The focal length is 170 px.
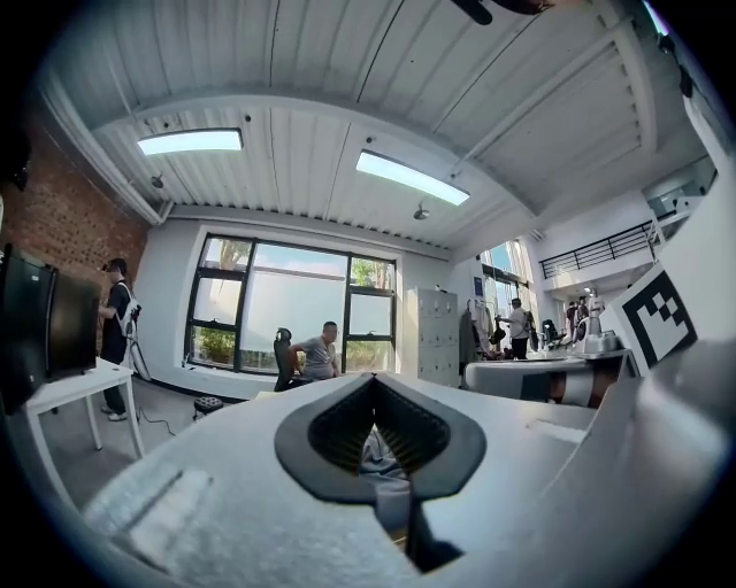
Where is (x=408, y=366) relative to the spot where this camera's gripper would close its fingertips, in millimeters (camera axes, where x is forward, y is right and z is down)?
(2305, 569, 1109)

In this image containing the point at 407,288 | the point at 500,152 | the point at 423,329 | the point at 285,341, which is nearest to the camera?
the point at 500,152

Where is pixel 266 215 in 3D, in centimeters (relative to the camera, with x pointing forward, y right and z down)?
(226.0, -155.4, -110.9)

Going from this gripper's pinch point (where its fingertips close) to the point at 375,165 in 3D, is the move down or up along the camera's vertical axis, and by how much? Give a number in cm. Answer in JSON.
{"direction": "up", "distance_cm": 105.3}

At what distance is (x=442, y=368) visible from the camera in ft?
7.76

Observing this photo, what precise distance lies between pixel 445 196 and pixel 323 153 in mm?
1281

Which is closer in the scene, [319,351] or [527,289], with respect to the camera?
[319,351]

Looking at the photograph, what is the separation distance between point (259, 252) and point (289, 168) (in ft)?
4.97

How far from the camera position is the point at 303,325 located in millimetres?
2561

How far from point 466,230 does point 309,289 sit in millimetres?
2777

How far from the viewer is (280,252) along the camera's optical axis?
8.701 ft

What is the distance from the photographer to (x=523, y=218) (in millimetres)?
1857

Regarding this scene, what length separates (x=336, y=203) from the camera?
220.8cm

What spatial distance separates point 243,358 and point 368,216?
112.27 inches

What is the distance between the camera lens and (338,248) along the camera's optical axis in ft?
9.51

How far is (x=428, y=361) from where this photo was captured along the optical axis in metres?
2.31

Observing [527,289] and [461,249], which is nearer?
[461,249]

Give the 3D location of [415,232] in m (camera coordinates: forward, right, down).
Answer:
(2.852, 0.787, -0.976)

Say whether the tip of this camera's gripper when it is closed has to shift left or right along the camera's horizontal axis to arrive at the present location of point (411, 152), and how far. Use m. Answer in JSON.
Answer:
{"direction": "right", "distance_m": 0.387}

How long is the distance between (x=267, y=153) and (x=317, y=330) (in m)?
2.42

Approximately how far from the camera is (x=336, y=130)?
1.19m

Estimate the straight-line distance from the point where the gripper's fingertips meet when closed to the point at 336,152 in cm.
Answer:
194.1

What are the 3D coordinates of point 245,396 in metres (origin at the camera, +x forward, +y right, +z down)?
(1.789, -1.650, 1.435)

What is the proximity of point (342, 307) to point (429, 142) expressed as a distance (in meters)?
2.45

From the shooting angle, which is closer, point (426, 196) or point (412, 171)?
point (412, 171)

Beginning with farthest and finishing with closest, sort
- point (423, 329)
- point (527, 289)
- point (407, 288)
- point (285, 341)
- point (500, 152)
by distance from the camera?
point (527, 289), point (407, 288), point (423, 329), point (285, 341), point (500, 152)

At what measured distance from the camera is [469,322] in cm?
299.6
